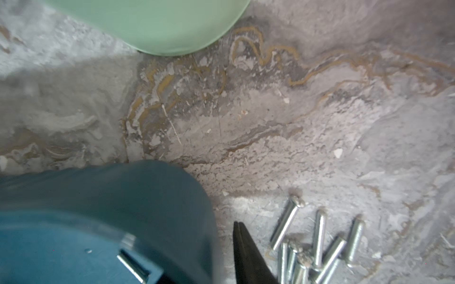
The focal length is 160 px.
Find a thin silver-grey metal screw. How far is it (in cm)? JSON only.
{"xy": [296, 203], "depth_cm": 11.0}
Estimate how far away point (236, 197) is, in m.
0.114
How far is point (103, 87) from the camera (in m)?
0.100
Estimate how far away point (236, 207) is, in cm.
11.6
